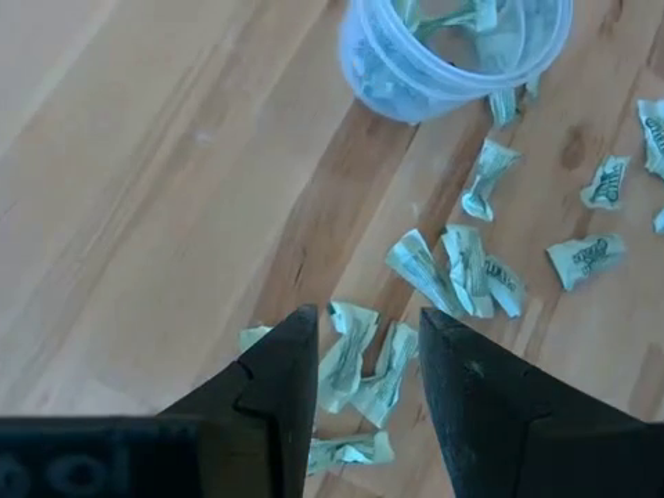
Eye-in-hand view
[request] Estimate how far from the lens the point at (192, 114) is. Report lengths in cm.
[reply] 24.4 centimetres
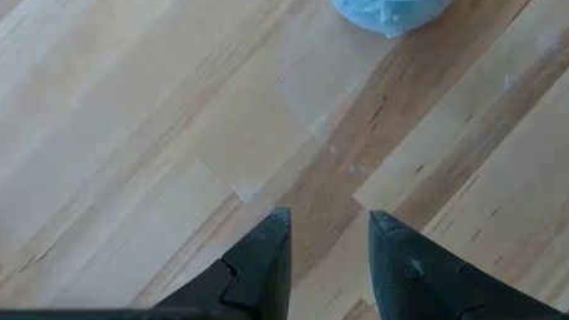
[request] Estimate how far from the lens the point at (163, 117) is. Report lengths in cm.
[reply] 26.7 centimetres
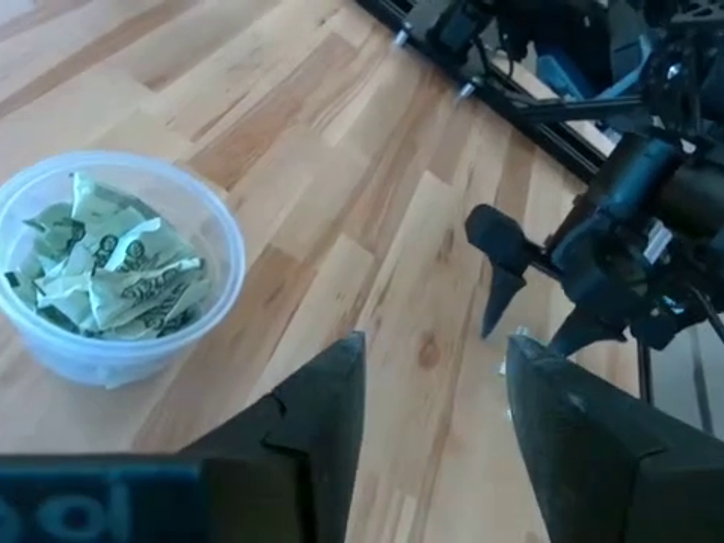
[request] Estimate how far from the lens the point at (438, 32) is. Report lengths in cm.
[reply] 62.7 centimetres
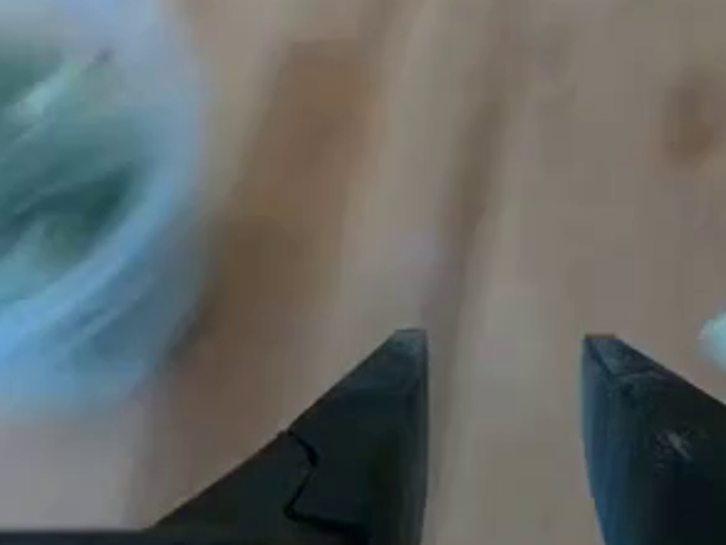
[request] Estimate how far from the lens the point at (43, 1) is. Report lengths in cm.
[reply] 20.0 centimetres
